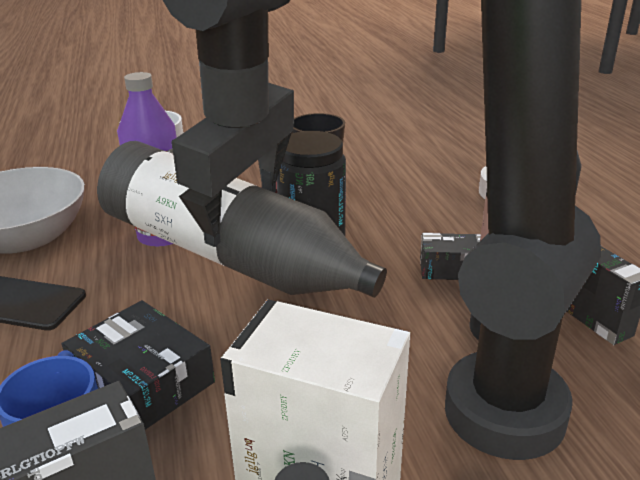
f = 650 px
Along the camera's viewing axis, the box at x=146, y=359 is 0.565 meters out.
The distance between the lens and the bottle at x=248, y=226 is 0.614 meters.
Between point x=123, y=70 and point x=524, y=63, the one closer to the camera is point x=524, y=63.
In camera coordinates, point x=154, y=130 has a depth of 0.745 meters.
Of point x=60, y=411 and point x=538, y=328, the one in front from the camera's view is point x=60, y=411.
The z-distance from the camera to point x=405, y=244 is 0.809 meters.
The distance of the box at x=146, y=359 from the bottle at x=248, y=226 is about 0.151 meters.
